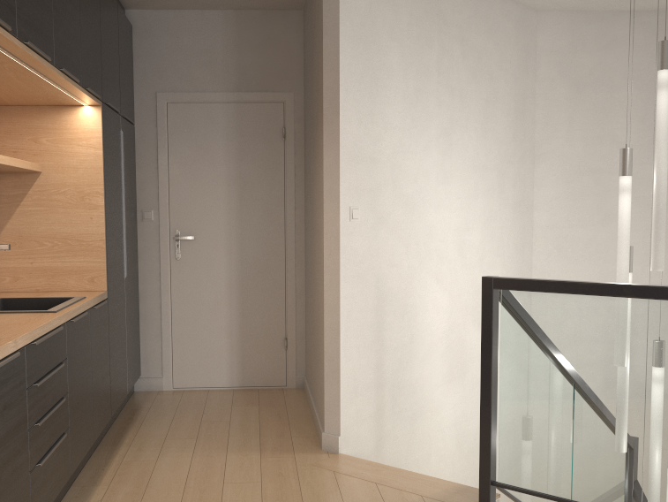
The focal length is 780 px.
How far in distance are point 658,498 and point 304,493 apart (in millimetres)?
1471

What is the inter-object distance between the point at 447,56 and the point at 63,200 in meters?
2.43

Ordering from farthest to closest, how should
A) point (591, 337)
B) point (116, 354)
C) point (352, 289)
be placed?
point (116, 354) > point (352, 289) > point (591, 337)

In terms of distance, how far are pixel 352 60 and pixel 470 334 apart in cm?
202

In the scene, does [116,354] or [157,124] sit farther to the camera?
[157,124]

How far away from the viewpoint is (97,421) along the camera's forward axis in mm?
3993

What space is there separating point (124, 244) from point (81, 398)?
4.93ft

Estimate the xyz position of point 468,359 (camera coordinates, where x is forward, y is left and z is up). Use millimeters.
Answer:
(5155, -875, -709)

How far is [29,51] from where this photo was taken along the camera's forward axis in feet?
9.49

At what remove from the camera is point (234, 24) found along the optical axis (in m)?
5.54

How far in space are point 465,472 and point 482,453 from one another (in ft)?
6.25

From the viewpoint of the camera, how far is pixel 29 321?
309 cm

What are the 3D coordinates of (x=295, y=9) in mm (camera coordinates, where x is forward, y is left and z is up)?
(5554, 276, 1690)

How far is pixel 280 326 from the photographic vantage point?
567 centimetres

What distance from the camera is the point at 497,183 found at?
5.38 metres

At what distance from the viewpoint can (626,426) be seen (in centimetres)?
302

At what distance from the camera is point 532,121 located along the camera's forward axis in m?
5.76

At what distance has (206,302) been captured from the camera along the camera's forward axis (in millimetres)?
5607

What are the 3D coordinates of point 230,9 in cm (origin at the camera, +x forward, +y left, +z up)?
(551, 72, 169)

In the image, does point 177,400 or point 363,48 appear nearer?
point 363,48

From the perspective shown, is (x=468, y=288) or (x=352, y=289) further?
(x=468, y=288)

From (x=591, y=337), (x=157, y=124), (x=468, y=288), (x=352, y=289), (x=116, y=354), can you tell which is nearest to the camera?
(x=591, y=337)

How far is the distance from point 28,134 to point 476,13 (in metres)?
2.85
